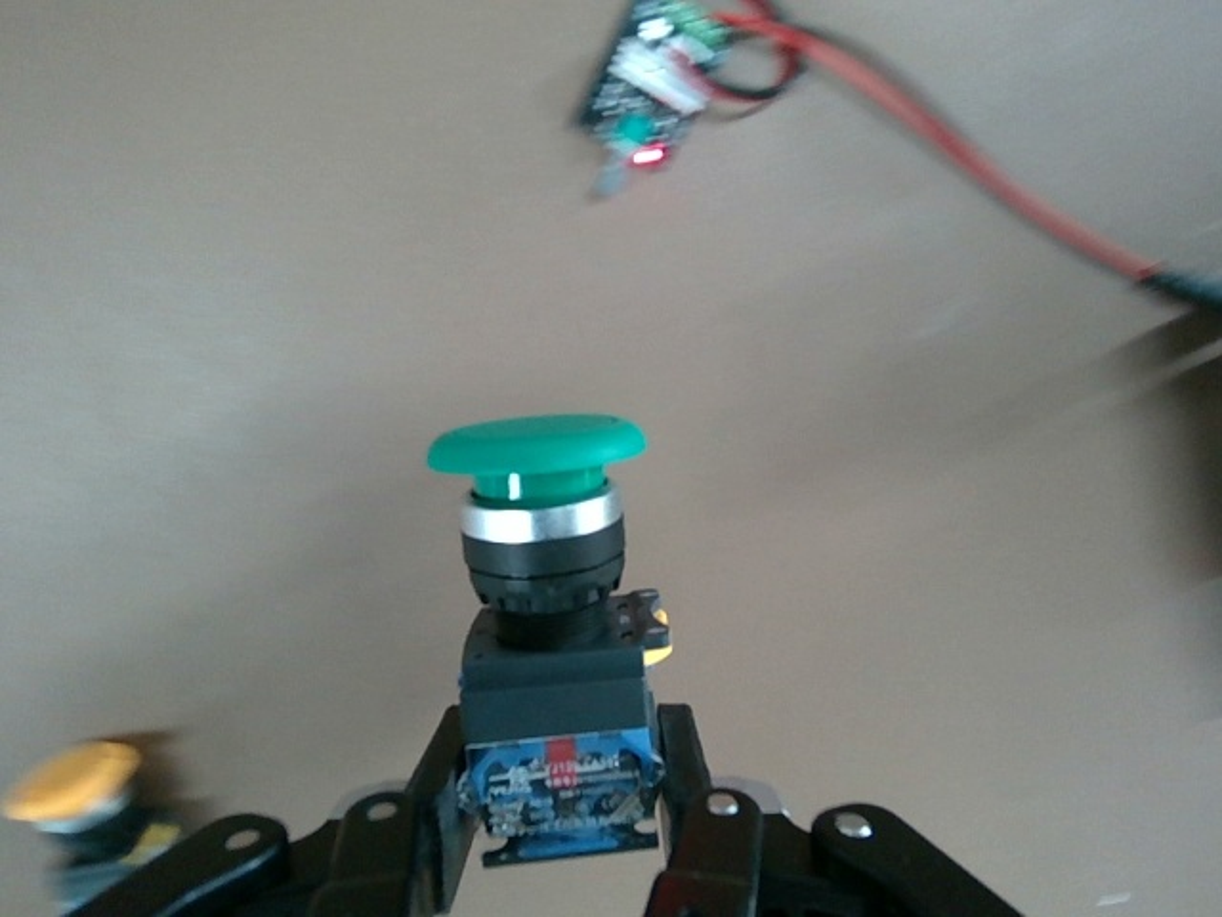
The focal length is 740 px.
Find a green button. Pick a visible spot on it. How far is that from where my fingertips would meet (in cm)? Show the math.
Where the fingertips would meet: at (570, 746), depth ≈ 16.4 cm
Green button: at (548, 459), depth ≈ 11.9 cm
Forward = object depth − fingertip depth = 11.9 − 16.4 = -4.5 cm
Right of the fingertips ≈ -0.1 cm
Down from the fingertips ≈ -6.3 cm
Total distance = √(forward² + right² + down²) = √((-4.5)² + (-0.1)² + (-6.3)²) = 7.7 cm
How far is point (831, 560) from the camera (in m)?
0.31
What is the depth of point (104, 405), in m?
0.28
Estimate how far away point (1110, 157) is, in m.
0.27
